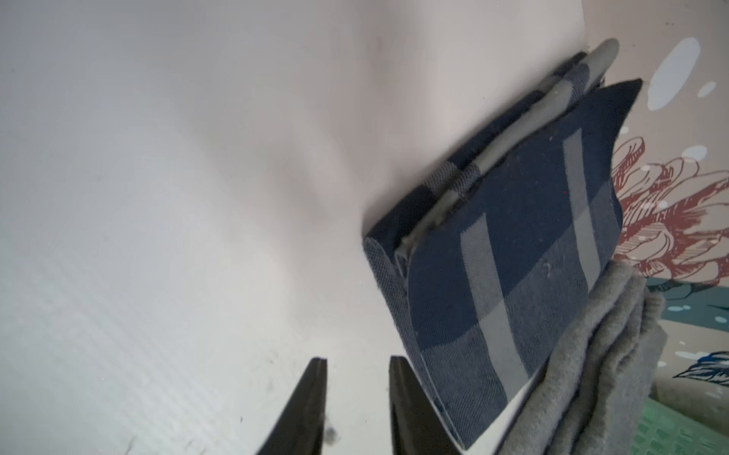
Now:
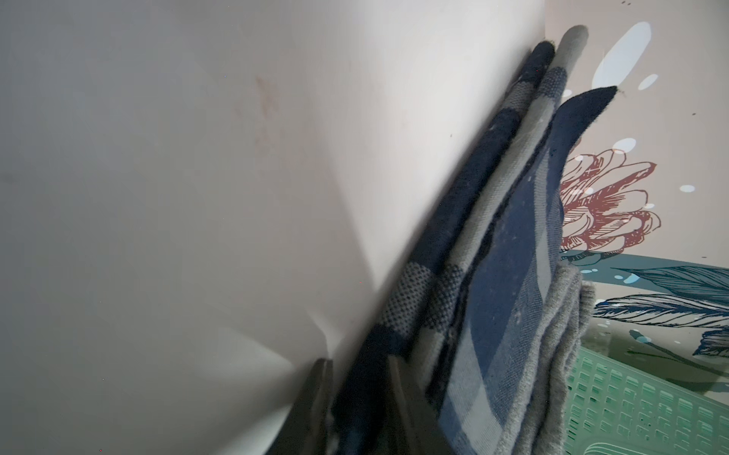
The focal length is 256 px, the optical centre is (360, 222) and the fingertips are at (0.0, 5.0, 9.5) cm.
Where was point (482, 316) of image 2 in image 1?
[500, 227]
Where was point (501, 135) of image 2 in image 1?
[525, 102]
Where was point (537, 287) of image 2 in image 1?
[578, 262]
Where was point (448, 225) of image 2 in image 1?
[473, 145]
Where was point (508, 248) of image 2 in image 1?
[529, 184]
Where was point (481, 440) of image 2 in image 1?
[502, 363]
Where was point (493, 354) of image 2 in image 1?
[515, 282]
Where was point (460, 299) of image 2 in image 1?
[475, 185]
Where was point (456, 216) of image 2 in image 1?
[480, 141]
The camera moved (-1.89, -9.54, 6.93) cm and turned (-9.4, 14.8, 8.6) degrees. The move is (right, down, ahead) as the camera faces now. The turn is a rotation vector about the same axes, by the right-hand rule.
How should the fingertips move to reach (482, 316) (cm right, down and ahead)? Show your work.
Match in image 1: (500, 227)
Lens distortion: small
Without the rotation = (500, 227) rotated by (9.4, -14.8, -8.6) degrees = (421, 172)
Parallax in y = 172 − 316 = -144 px
Pixels from centre = 172 − 222 = -50 px
Depth = (focal length × move down − pixels from centre × move ahead) / parallax = (256 × (-9.54) − (-50) × 6.93) / (-144) = (-2442.24 − (-346.5)) / (-144) = -2095.74 / (-144) = 14.6 cm
Right of the camera ≈ 6.9 cm
Down from the camera ≈ 5.0 cm
Offset = (right, down, depth) − fingertips = (6.9, 5.0, 14.6) − (0.0, 5.0, 9.5) = (6.9, 0.0, 5.1) cm
If I closed now, would that point be between the fingertips? no
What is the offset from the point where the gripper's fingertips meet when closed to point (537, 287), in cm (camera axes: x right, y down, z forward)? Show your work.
Match in image 1: (578, 262)
Lens distortion: small
Without the rotation = (578, 262) rotated by (9.4, -14.8, -8.6) degrees = (483, 193)
Parallax in y = 193 − 287 = -94 px
Pixels from centre = 193 − 222 = -29 px
Depth = (focal length × move down − pixels from centre × move ahead) / parallax = (256 × (-9.54) − (-29) × 6.93) / (-94) = (-2442.24 − (-200.97)) / (-94) = -2241.27 / (-94) = 23.8 cm
Right of the camera ≈ 16.5 cm
Down from the camera ≈ 5.7 cm
Offset = (right, down, depth) − fingertips = (16.5, 5.7, 23.8) − (0.0, 5.0, 9.5) = (16.5, 0.7, 14.3) cm
If I closed now, would that point be between the fingertips? no
